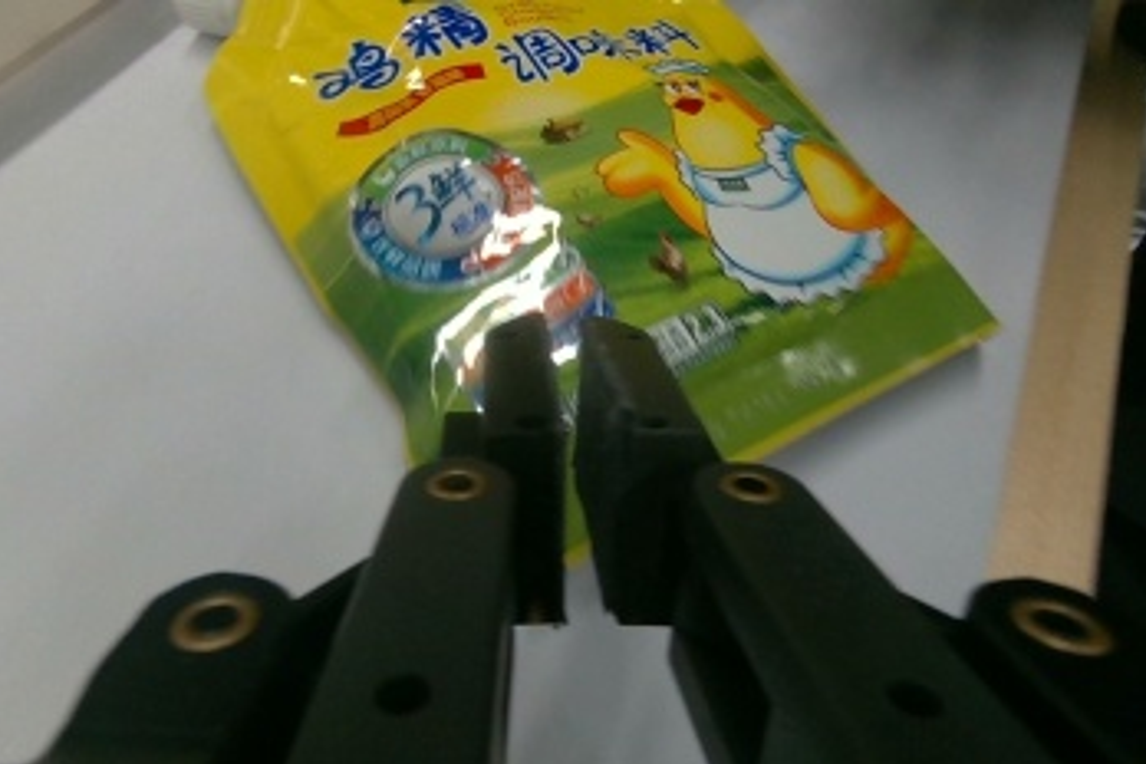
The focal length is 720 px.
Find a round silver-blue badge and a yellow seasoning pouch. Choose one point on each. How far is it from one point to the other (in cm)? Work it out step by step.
Round silver-blue badge: at (452, 222), depth: about 15.2 cm
Yellow seasoning pouch: at (591, 182), depth: about 15.7 cm
Offset across the image: about 3.2 cm
Depth offset = 15.7 - 15.2 = 0.5 cm
Distance = sqrt(offset across the image^2 + depth offset^2) = sqrt(3.2^2 + 0.5^2) = 3.2 cm
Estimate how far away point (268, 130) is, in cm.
17.5
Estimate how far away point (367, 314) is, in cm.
15.1
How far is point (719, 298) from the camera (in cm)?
14.7
